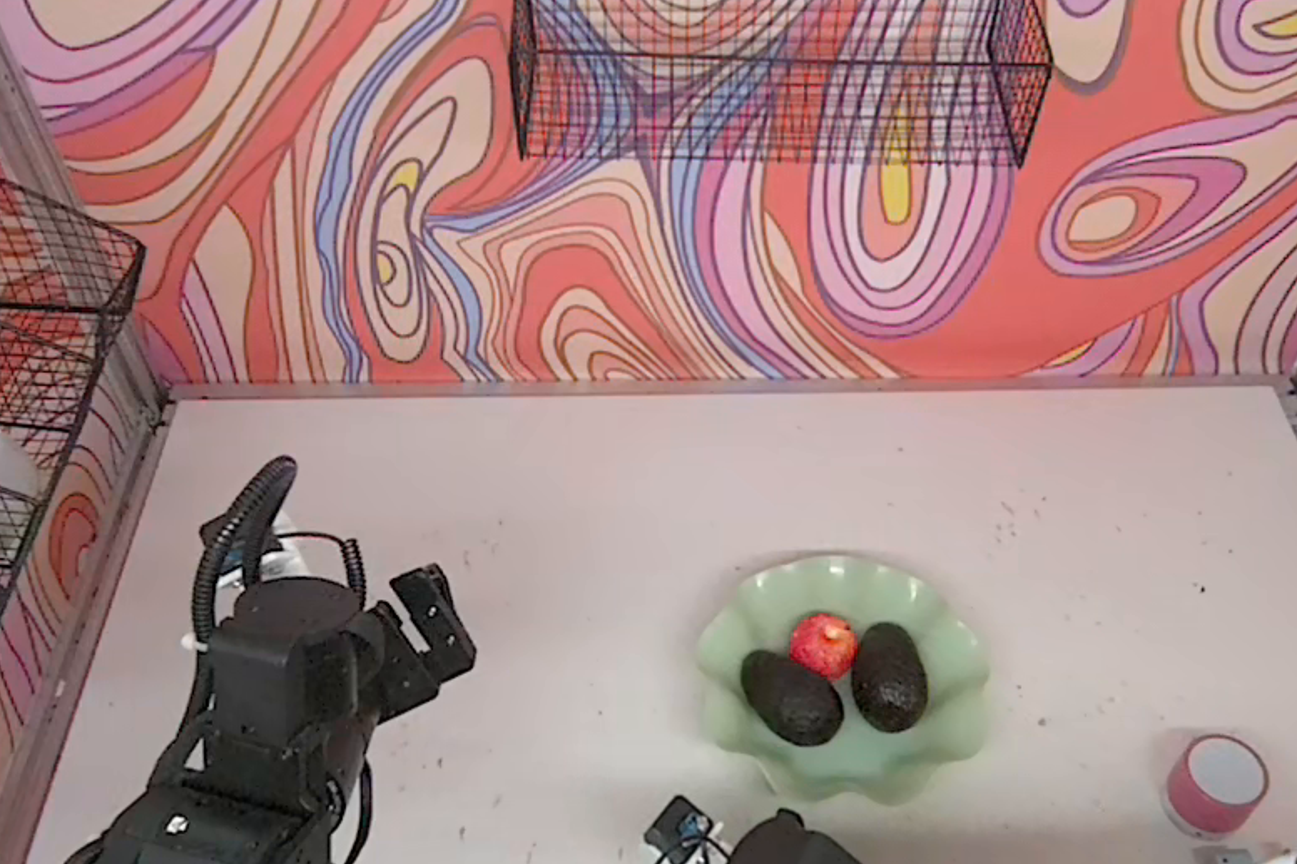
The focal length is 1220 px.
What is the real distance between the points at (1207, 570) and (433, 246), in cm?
77.2
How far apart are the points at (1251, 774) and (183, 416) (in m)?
1.023
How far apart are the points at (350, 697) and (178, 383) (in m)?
0.784
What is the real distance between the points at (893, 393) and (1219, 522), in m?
0.337
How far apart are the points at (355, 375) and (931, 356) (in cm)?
59.3
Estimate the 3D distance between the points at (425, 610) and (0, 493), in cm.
26.5
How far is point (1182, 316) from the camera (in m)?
1.233
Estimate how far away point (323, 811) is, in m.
0.568
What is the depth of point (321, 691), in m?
0.574
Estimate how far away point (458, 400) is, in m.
1.279
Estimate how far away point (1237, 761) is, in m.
0.917
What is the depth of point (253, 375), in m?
1.260
